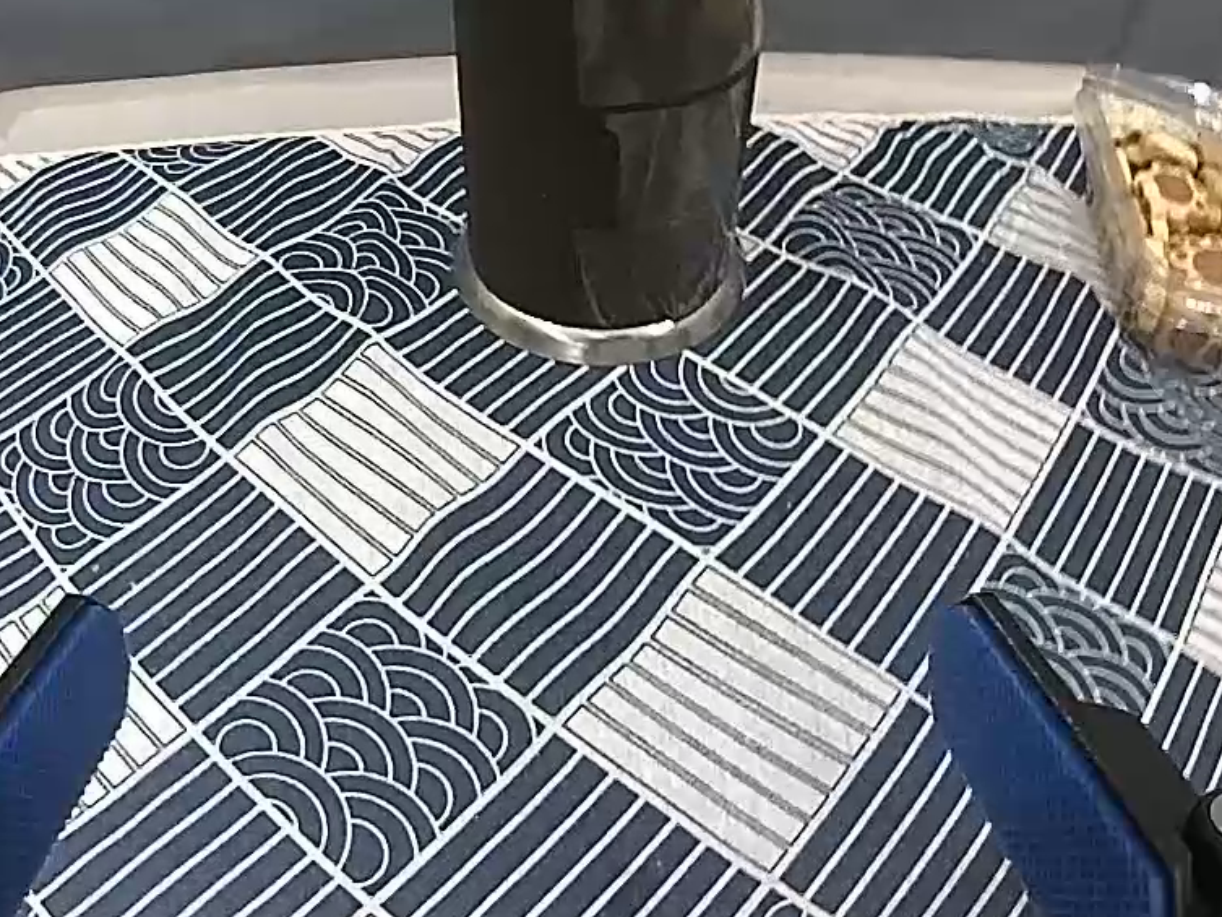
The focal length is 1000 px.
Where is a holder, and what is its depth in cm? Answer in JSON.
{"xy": [604, 114], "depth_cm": 30.0}
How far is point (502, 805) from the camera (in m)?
0.252
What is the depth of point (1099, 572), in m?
0.295
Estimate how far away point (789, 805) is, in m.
0.249
